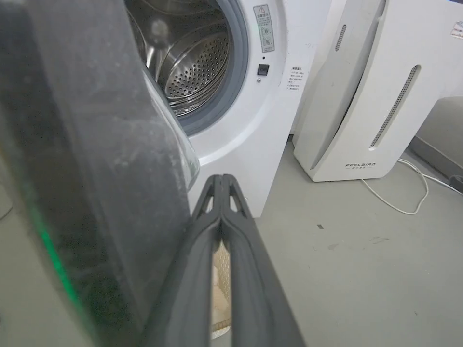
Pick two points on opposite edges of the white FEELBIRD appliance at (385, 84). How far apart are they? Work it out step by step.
Actual size ≈ 40.9 cm
Edge pixels: (327, 58), (433, 105)
Size in the image = √((433 − 327)² + (105 − 58)²) = 116 px
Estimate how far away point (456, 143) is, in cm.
110.3
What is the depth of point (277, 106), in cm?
51.5
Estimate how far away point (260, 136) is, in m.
0.556
